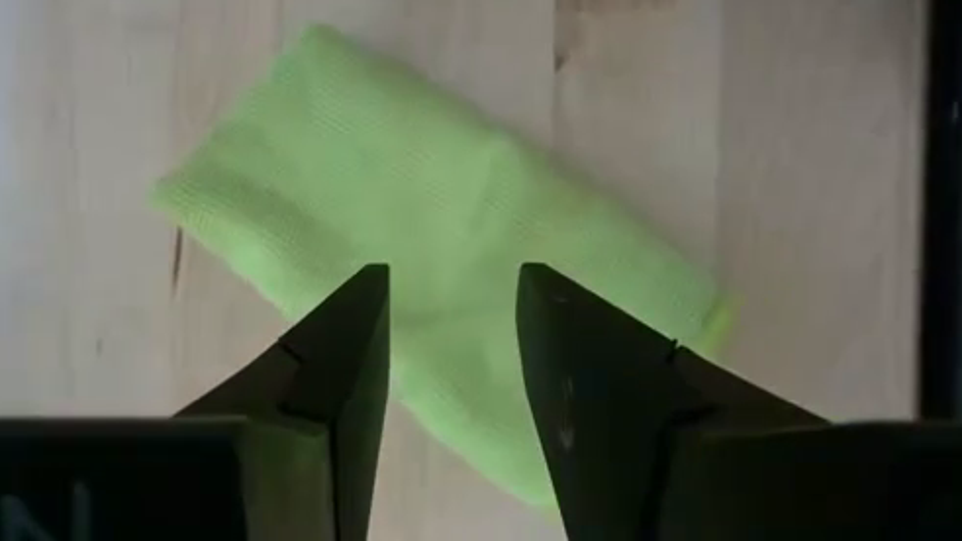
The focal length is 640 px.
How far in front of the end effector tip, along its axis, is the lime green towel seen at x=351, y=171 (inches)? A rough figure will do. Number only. 4
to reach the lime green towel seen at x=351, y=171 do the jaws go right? no
